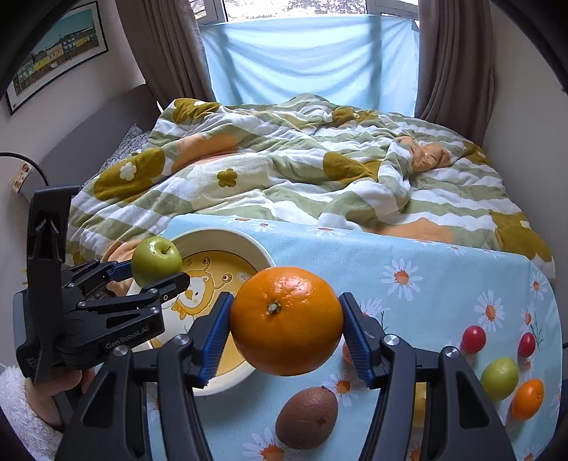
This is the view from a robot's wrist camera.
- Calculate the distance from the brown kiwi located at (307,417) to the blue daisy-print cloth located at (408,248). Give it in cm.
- approx. 22.9 cm
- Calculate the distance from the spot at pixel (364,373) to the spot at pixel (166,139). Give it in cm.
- approx. 105.7 cm
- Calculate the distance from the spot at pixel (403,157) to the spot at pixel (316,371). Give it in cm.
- approx. 64.4 cm
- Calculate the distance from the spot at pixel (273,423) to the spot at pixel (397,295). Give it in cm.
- approx. 19.1 cm
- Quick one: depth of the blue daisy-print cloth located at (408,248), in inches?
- approx. 9.9 in
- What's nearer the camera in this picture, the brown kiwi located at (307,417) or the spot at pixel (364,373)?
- the spot at pixel (364,373)
